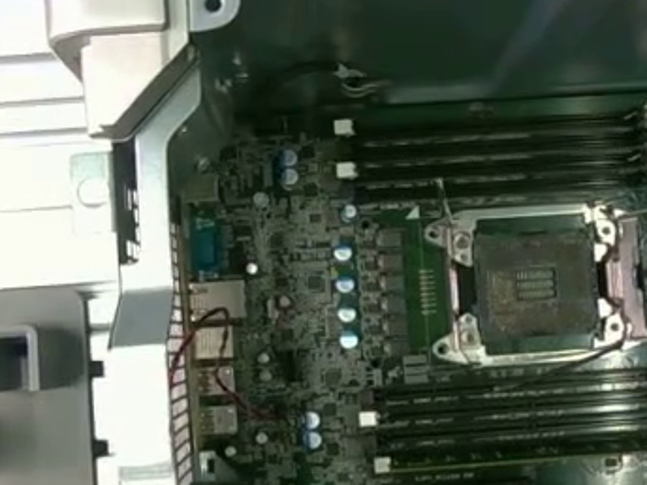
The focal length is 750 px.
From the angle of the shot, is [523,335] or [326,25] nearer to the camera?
[326,25]

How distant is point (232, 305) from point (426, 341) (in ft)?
0.314

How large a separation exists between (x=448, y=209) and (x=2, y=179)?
0.224 m

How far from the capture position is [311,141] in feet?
1.207

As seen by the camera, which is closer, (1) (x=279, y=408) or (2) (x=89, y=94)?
(2) (x=89, y=94)

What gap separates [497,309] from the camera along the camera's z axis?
0.355 meters

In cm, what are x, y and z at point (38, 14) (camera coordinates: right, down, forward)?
(-14.6, -11.6, 39.3)

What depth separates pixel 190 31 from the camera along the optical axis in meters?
0.220

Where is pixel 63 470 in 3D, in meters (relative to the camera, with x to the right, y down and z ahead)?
(-0.129, 0.113, 0.359)

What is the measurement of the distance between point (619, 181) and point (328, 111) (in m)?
0.146

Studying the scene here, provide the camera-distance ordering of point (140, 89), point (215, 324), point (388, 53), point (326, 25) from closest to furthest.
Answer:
point (140, 89) → point (326, 25) → point (388, 53) → point (215, 324)

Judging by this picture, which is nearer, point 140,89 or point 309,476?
point 140,89

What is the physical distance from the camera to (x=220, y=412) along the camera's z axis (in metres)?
0.334

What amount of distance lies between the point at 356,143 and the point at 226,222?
7.3cm

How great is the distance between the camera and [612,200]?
14.33 inches

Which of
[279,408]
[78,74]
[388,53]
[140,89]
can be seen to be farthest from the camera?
[279,408]

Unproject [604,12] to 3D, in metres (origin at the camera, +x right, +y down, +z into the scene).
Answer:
(0.103, -0.084, 0.278)

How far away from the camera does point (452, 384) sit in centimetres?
35.1

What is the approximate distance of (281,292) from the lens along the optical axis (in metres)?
0.358

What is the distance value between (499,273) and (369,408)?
91 mm

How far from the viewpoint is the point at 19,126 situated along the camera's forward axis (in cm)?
38.5

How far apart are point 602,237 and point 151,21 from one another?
0.239 m

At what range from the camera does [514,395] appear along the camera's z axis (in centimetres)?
35.1
